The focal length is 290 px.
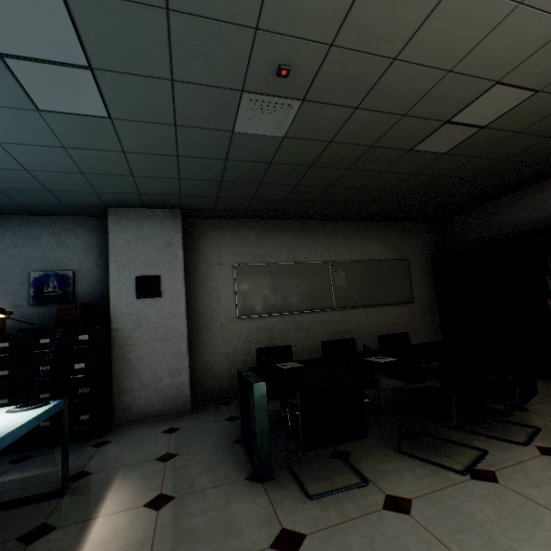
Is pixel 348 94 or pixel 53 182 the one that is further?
pixel 53 182

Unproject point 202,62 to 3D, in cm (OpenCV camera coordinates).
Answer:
(-48, -142, 200)

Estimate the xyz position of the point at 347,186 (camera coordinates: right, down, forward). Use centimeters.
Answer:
(103, -126, 416)

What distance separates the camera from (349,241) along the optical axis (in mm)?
5714

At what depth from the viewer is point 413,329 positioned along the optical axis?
19.1ft

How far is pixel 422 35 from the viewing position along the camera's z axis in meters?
1.91

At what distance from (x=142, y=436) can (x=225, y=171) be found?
3.28m

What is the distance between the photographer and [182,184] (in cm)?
371

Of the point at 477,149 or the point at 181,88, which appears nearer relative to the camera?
the point at 181,88

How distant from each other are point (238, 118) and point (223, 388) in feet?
12.5

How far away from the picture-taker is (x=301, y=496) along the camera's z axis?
6.63 ft

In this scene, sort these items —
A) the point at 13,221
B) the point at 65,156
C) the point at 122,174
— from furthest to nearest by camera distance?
the point at 13,221 → the point at 122,174 → the point at 65,156

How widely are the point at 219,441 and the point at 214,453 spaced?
0.27 m

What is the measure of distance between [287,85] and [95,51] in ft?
4.17

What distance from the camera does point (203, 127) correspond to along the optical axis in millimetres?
2654

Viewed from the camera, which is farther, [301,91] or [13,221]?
[13,221]

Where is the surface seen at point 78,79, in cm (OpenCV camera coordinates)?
(-135, -134, 206)

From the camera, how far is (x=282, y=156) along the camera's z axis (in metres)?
3.24

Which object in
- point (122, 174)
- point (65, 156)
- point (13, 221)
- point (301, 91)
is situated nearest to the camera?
point (301, 91)

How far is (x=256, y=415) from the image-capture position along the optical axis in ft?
7.59

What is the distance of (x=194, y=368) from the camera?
458 cm

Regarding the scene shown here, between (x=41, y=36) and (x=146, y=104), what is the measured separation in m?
0.68

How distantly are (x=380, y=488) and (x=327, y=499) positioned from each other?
40 cm
